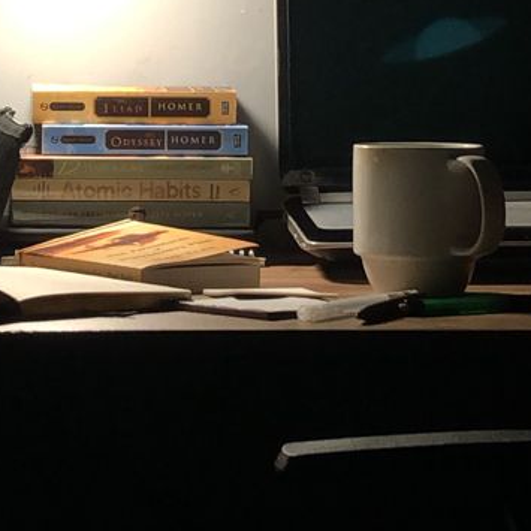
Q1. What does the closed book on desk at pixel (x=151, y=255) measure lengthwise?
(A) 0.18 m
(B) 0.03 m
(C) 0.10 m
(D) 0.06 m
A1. (A) 0.18 m

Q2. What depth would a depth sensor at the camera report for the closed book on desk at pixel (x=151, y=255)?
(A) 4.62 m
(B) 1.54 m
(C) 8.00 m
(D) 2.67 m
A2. (B) 1.54 m

